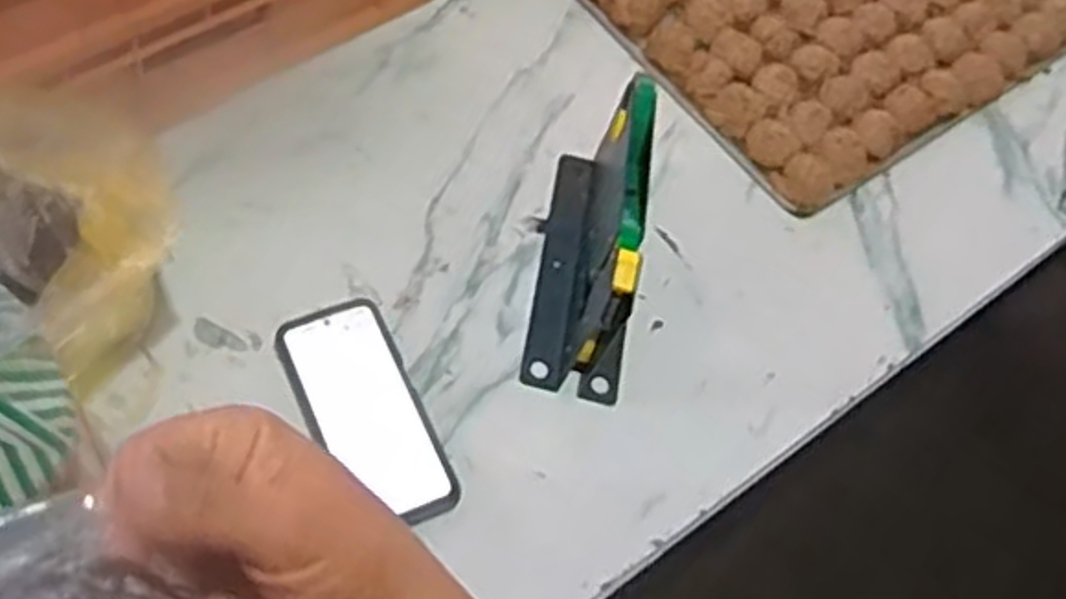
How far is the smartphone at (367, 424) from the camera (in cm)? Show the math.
Opposite edges: (317, 310), (416, 524)
Actual span across the view ≈ 16.4 cm
Span in pixels = √((416 - 317)² + (524 - 310)²) = 236 px
Focal length ≈ 1040 px
Depth = focal length × actual span / span in pixels = 1040 × 16.4 / 236 = 72.3 cm
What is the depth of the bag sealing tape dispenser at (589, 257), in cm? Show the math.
Opposite edges: (638, 72), (591, 402)
Actual span across the view ≈ 24.3 cm
Span in pixels = √((638 - 591)² + (402 - 72)²) = 333 px
Depth = focal length × actual span / span in pixels = 1040 × 24.3 / 333 = 75.9 cm
